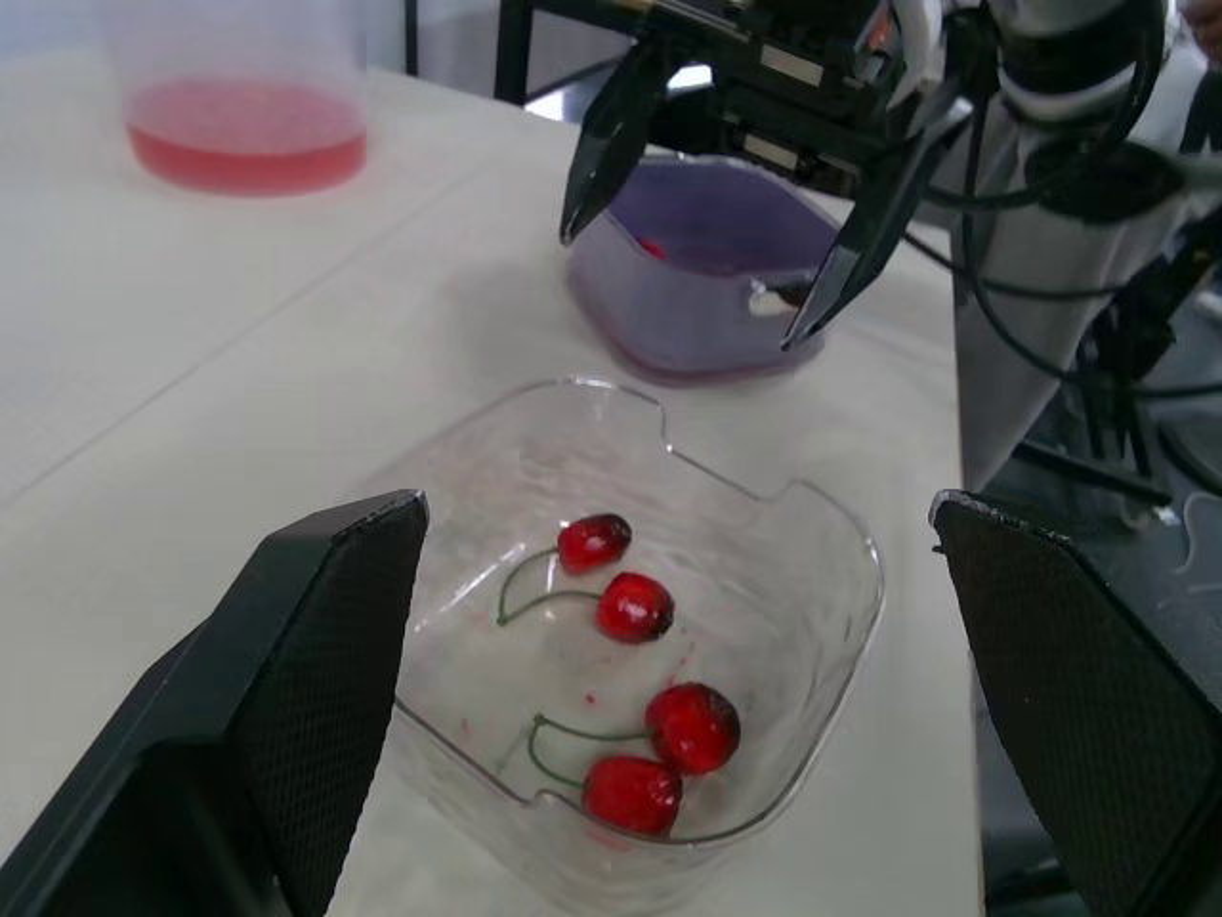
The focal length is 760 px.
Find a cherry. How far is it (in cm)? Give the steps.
Pixel: (694, 725)
Edges: (680, 684), (709, 771)
Apparent size = sqrt((709 - 680)^2 + (771 - 684)^2) = 92 px
Actual size ≈ 2.9 cm
Depth = focal length * actual size / apparent size = 760 * 2.9 / 92 = 24.0 cm
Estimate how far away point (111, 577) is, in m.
0.275
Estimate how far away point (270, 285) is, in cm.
43.5
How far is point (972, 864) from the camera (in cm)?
25.6
